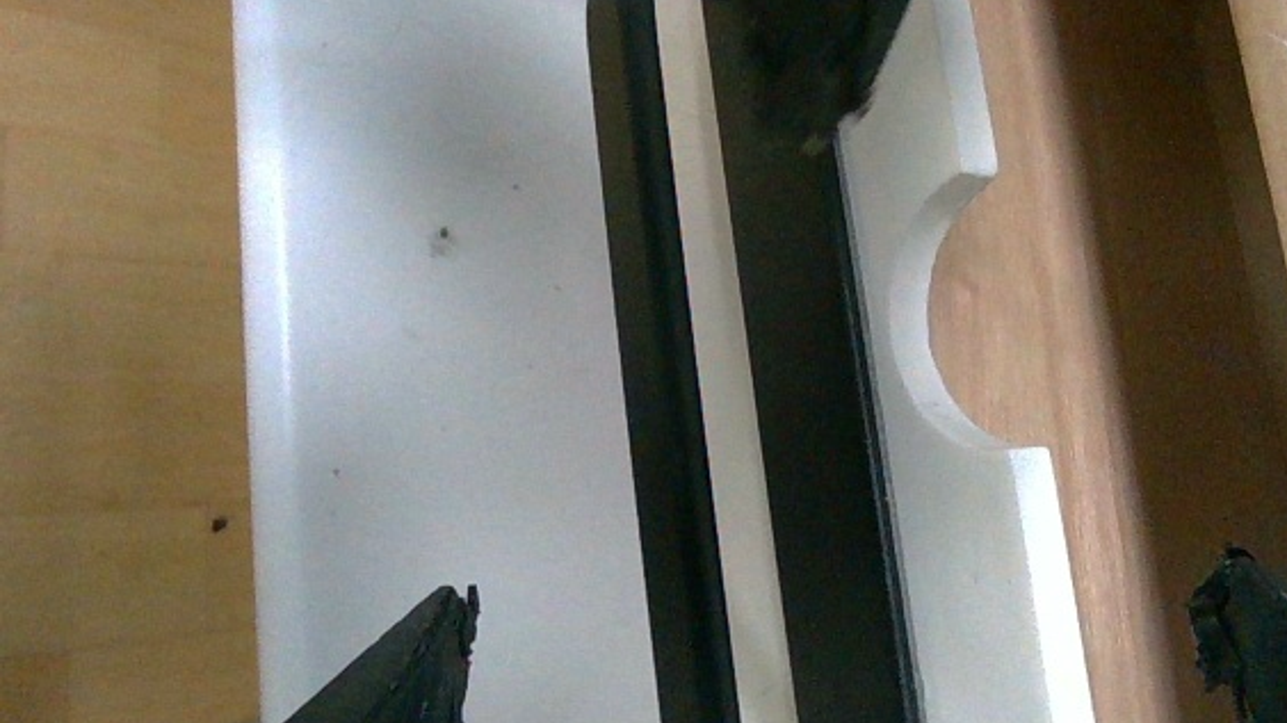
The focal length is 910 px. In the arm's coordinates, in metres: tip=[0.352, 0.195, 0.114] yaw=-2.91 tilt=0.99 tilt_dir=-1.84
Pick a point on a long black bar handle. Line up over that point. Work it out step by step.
Long black bar handle: at (658, 448)
Where the gripper would land: (337, 632)
Gap right in the image ≈ 0.004 m
Gap up in the image ≈ 0.024 m
Image right, in the arm's axes = (cos(yaw), sin(yaw)) = (cos(-2.91), sin(-2.91)) = (-0.973, -0.230)
Image up, in the arm's axes = (-sin(yaw), cos(yaw)) = (0.230, -0.973)
Move = gap right × image right + gap up × image up = 0.004 × (-0.973, -0.230) + 0.024 × (0.230, -0.973) = (0.002, -0.024) m
Goal = tip + move = (0.352, 0.195) + (0.002, -0.024) = (0.354, 0.171) m
Length of the move = √(0.002² + (-0.024)²) = 0.024 m
Lined up before moving (within 0.02 m)? 0.024 ≥ 0.02, so no
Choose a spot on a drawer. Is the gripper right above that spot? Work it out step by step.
Drawer: at (459, 286)
Where the gripper would land: (337, 632)
Gap right in the image ≈ 0.023 m
Gap up in the image ≈ 0.110 m
Image right, in the arm's axes = (cos(yaw), sin(yaw)) = (cos(-2.91), sin(-2.91)) = (-0.973, -0.230)
Image up, in the arm's axes = (-sin(yaw), cos(yaw)) = (0.230, -0.973)
Move = gap right × image right + gap up × image up = 0.023 × (-0.973, -0.230) + 0.110 × (0.230, -0.973) = (0.003, -0.112) m
Goal = tip + move = (0.352, 0.195) + (0.003, -0.112) = (0.355, 0.083) m
Length of the move = √(0.003² + (-0.112)²) = 0.112 m
Lined up (within 0.02 m)? 0.112 ≥ 0.02, so no
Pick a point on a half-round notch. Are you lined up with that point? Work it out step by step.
Half-round notch: at (959, 318)
Where the gripper would land: (337, 632)
Gap right in the image ≈ 0.103 m
Gap up in the image ≈ 0.076 m
Image right, in the arm's axes = (cos(yaw), sin(yaw)) = (cos(-2.91), sin(-2.91)) = (-0.973, -0.230)
Image up, in the arm's axes = (-sin(yaw), cos(yaw)) = (0.230, -0.973)
Move = gap right × image right + gap up × image up = 0.103 × (-0.973, -0.230) + 0.076 × (0.230, -0.973) = (-0.083, -0.098) m
Goal = tip + move = (0.352, 0.195) + (-0.083, -0.098) = (0.269, 0.097) m
Length of the move = √((-0.083)² + (-0.098)²) = 0.128 m
Lined up (within 0.02 m)? 0.128 ≥ 0.02, so no
